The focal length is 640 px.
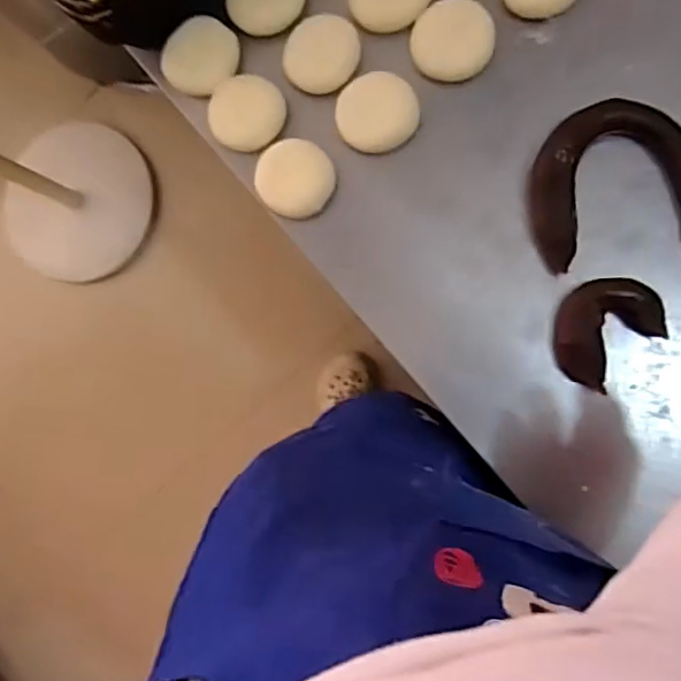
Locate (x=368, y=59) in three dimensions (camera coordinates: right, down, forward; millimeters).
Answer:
(23, -230, 523)

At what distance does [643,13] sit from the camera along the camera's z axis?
49.9 centimetres

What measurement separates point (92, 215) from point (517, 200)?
3.556ft

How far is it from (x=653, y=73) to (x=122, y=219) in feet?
3.654

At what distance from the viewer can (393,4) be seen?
20.16 inches

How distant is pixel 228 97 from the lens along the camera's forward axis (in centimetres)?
53.7

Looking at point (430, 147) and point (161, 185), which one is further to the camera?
point (161, 185)

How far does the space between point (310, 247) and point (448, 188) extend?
0.124 metres

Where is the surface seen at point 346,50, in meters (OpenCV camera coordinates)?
(0.005, -0.239, 0.525)

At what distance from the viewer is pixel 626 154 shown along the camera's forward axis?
48.6 centimetres

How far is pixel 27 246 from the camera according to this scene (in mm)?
1401

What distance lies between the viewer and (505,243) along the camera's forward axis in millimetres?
518

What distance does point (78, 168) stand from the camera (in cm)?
128.8

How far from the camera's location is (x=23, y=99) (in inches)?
63.54

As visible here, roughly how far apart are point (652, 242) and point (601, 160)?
0.237 ft

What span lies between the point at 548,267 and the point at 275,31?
0.301 meters

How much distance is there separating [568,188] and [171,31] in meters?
0.356

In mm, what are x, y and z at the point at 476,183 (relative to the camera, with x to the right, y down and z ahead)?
(109, -127, 520)

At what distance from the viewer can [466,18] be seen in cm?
50.7

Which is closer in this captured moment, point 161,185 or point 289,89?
point 289,89

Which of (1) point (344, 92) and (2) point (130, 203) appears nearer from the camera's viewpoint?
(1) point (344, 92)
